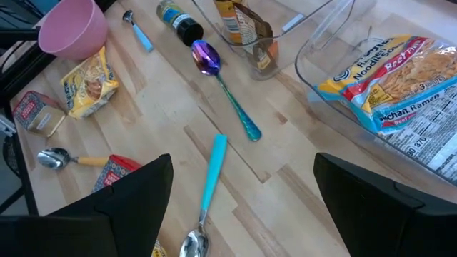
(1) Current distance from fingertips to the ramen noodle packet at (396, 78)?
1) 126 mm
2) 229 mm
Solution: 2) 229 mm
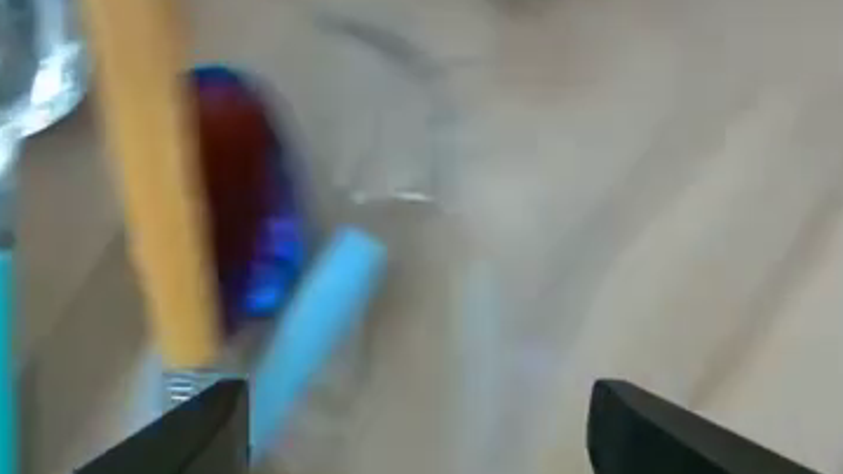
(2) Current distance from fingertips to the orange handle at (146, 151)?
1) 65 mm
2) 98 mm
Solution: 2) 98 mm
